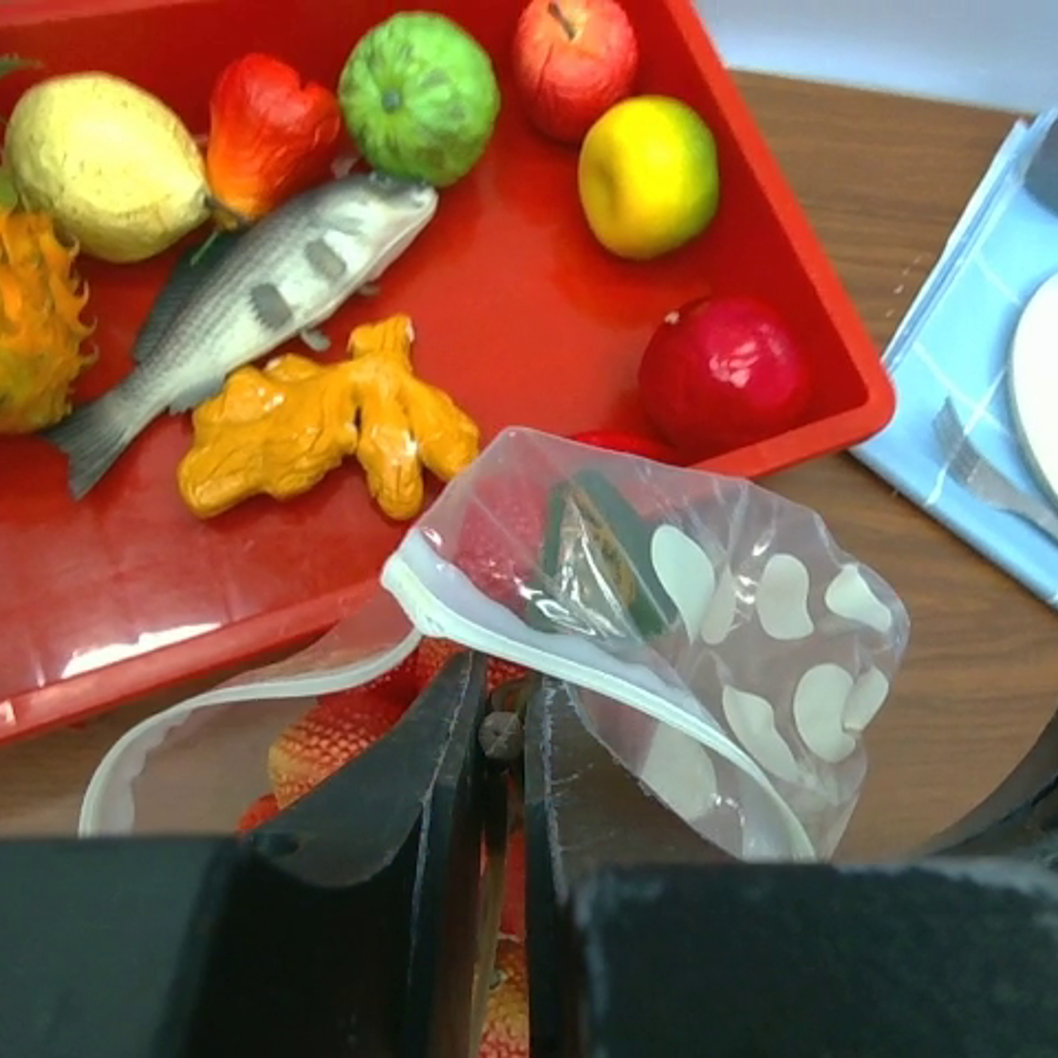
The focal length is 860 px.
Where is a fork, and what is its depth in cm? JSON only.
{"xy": [970, 468], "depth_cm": 45.9}
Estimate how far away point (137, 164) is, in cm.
35.2
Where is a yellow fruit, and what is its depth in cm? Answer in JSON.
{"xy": [646, 170], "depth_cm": 39.8}
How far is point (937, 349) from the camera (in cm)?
47.8
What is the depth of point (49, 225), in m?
0.34
